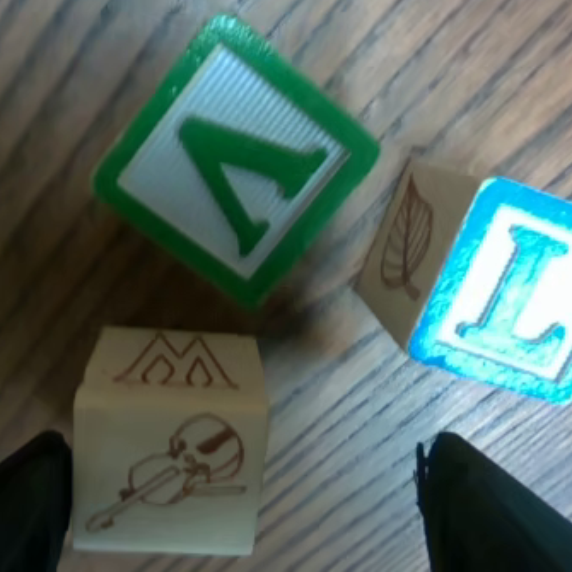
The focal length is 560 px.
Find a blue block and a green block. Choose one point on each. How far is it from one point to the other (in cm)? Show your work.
Blue block: pixel (547, 265), depth ≈ 8.1 cm
Green block: pixel (234, 164), depth ≈ 7.4 cm
Gap across the image ≈ 4.8 cm
Depth gap = 8.1 - 7.4 = 0.7 cm
Straight-line distance = √(gap across the image² + depth gap²) = √(4.8² + 0.7²) = 4.9 cm
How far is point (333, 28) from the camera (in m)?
0.099
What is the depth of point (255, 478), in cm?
8.8
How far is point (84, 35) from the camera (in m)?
0.097
